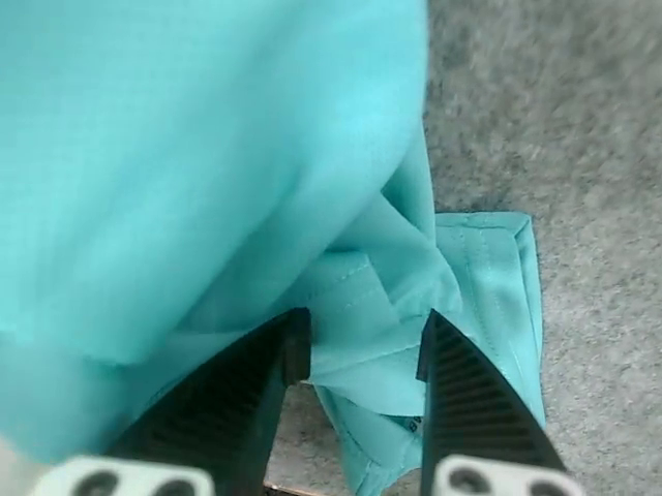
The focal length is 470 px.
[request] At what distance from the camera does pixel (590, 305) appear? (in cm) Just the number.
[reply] 16.7
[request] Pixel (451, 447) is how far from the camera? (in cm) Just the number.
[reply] 8.3
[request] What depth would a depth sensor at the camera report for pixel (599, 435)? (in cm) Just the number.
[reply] 21.0
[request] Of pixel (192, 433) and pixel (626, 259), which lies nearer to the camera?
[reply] pixel (192, 433)
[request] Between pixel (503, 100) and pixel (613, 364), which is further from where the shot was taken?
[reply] pixel (613, 364)
